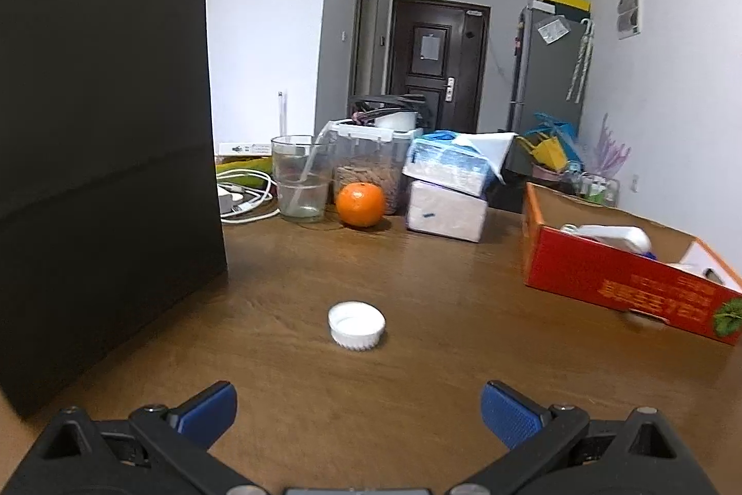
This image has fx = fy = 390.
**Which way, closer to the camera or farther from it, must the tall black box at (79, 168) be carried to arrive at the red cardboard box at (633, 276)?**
Farther.

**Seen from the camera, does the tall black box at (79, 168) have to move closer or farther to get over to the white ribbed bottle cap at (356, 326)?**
Farther.

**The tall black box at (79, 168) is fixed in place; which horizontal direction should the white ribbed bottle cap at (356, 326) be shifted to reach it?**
Left.

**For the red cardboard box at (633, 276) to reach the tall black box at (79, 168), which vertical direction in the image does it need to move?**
Up.

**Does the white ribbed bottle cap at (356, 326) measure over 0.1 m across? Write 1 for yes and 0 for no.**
0

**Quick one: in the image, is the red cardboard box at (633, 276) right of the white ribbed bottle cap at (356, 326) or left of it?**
Right.

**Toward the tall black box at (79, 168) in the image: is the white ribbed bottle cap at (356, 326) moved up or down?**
Up.

